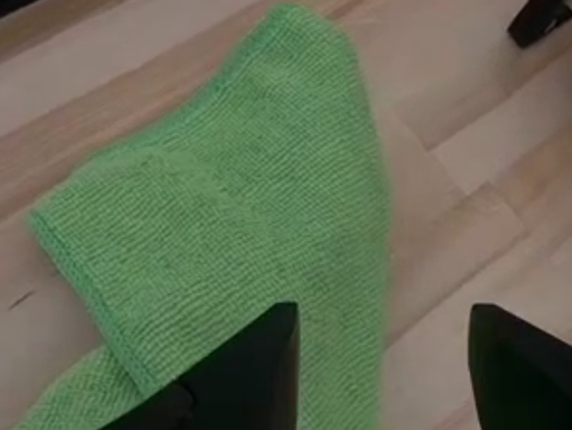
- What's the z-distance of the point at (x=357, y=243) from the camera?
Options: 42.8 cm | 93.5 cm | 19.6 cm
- 19.6 cm
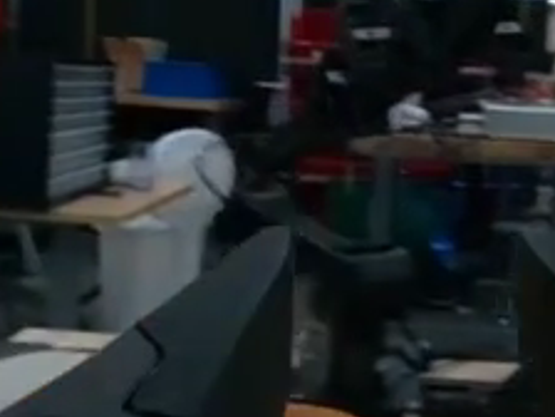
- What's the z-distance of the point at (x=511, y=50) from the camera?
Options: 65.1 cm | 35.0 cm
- 65.1 cm
